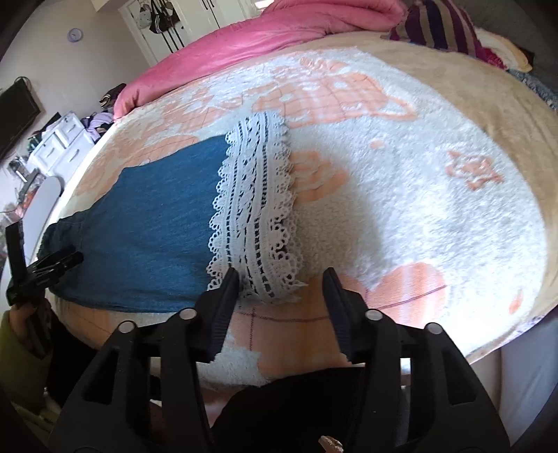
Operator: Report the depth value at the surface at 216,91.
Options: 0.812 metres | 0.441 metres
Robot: 0.441 metres
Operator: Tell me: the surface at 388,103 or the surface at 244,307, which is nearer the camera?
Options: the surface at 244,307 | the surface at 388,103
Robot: the surface at 244,307
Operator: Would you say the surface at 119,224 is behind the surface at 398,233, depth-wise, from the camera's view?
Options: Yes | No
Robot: Yes
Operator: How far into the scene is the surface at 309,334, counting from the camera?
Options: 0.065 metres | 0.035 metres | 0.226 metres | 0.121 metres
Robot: 0.121 metres
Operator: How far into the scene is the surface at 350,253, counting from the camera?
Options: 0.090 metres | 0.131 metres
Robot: 0.131 metres
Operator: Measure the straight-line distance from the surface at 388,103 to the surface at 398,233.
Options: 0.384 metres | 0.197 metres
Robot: 0.197 metres
